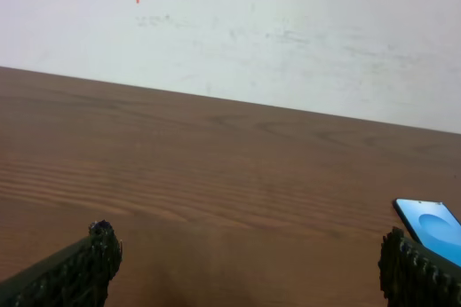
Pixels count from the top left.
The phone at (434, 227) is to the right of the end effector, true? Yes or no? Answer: yes
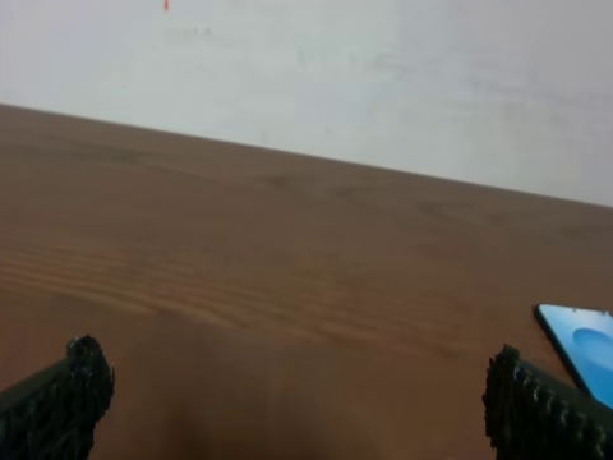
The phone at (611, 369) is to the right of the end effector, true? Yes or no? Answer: yes
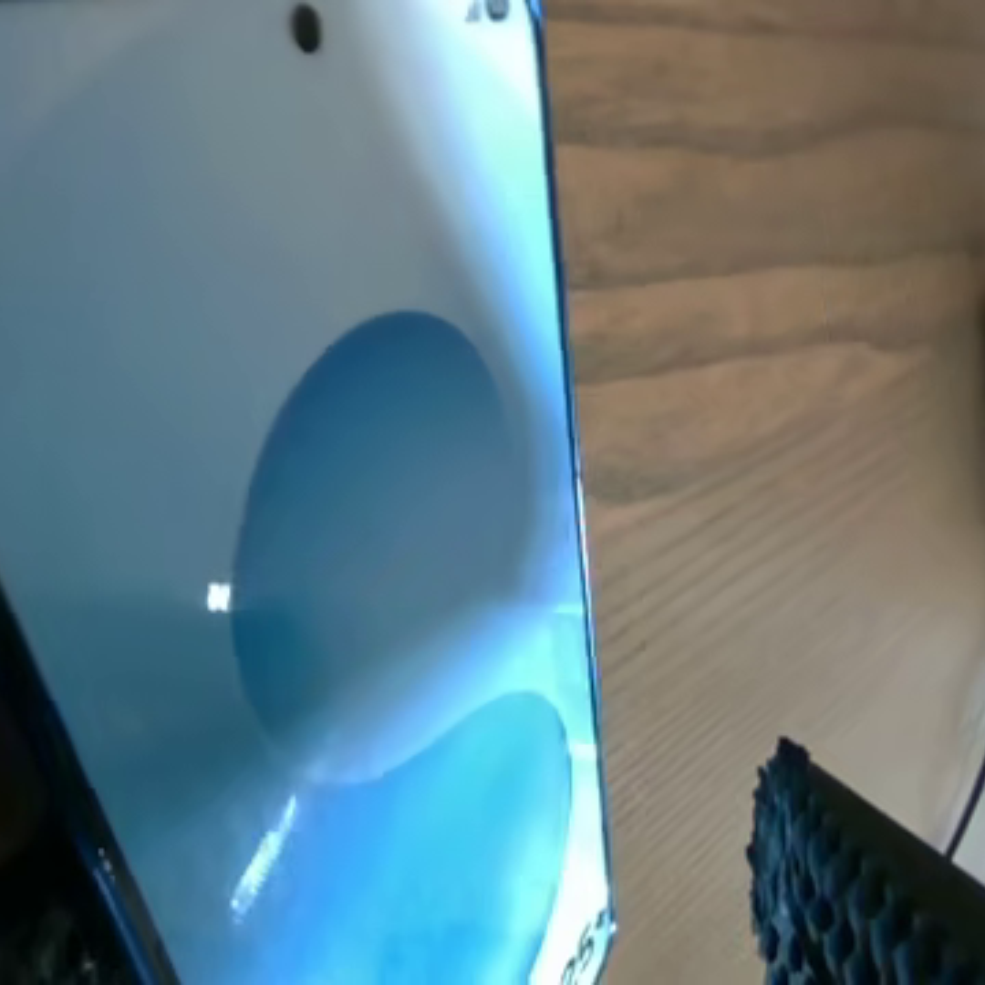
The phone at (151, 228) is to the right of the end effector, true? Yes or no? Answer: no
